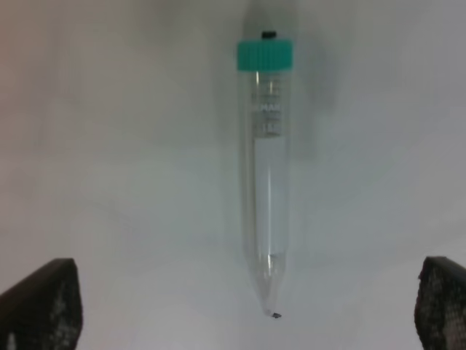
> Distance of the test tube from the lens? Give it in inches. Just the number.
7.7
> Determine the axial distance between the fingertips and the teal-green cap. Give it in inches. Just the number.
3.0
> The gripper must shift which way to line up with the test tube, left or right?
right
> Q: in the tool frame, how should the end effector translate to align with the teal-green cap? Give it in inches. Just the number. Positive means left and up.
[-0.3, +2.1]
